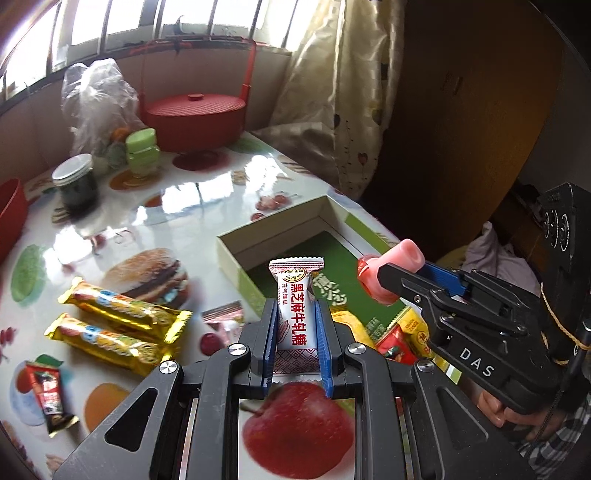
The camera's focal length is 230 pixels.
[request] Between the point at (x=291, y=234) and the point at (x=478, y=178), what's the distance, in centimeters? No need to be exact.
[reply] Roughly 84 centimeters.
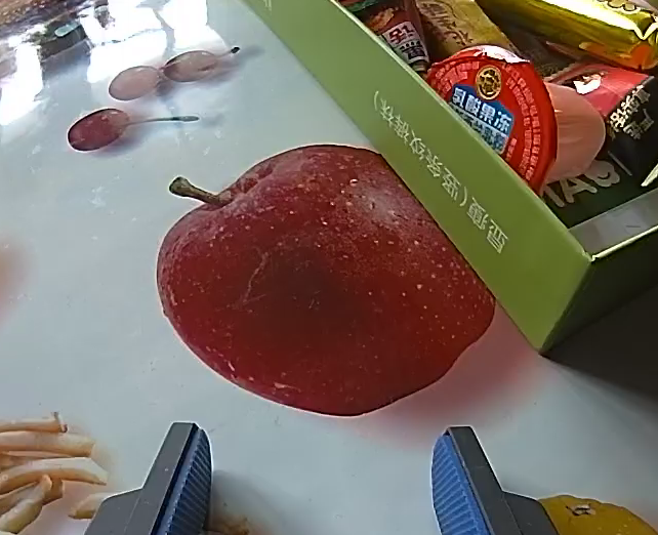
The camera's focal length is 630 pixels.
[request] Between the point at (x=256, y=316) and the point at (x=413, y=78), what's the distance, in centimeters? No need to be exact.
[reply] Roughly 7 centimeters.
